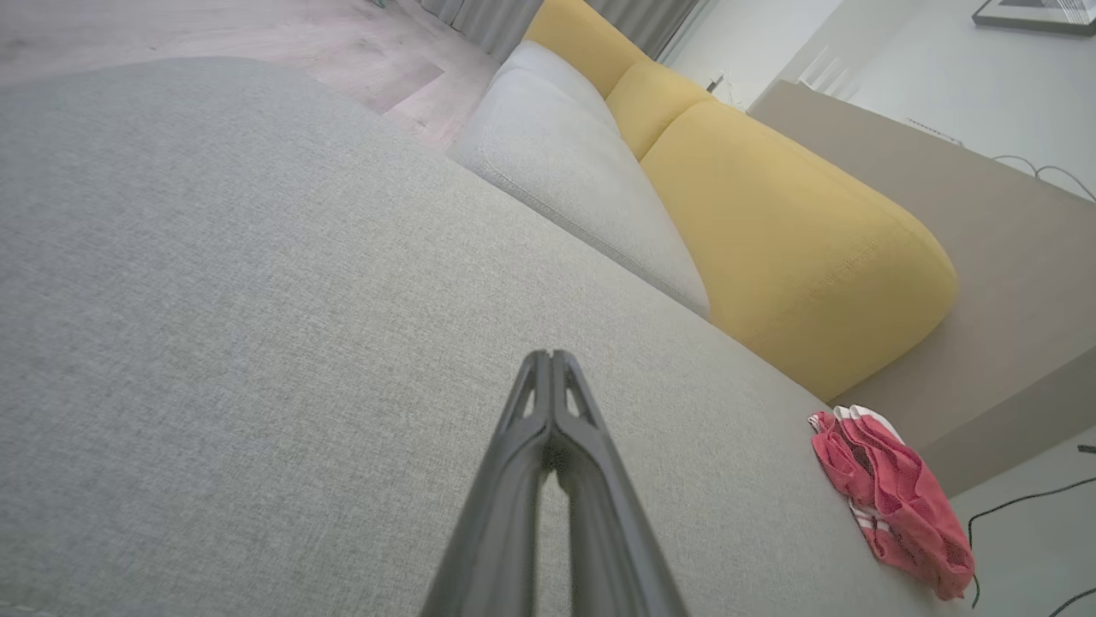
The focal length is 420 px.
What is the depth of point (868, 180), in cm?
110.3
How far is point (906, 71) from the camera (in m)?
1.468
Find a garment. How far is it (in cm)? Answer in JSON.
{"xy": [890, 496], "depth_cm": 40.6}
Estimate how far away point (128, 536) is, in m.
0.135
